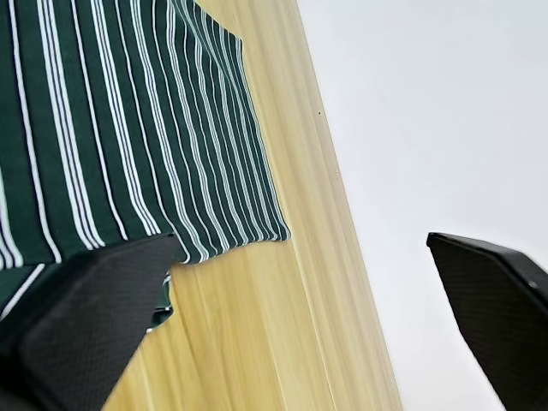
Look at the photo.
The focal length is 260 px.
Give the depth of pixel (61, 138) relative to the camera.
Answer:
14 cm
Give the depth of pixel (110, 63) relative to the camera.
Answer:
18 cm
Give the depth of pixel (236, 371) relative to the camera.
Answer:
23 cm
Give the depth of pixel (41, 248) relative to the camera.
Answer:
13 cm
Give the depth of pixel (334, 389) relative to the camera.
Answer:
39 cm
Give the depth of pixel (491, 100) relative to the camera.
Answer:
52 cm
